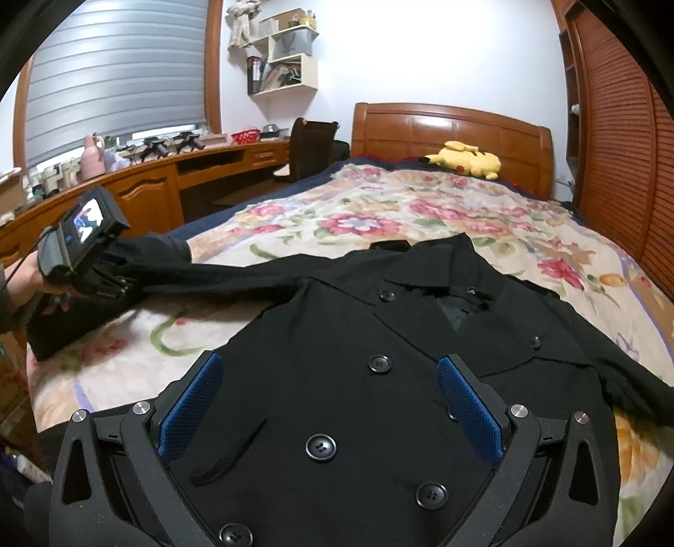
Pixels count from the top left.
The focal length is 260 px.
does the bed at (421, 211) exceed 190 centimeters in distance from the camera nope
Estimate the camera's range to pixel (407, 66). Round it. 134 centimeters
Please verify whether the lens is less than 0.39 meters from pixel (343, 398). yep
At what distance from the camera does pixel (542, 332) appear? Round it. 25 centimeters
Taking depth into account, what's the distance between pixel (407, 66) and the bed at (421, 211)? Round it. 143 centimeters
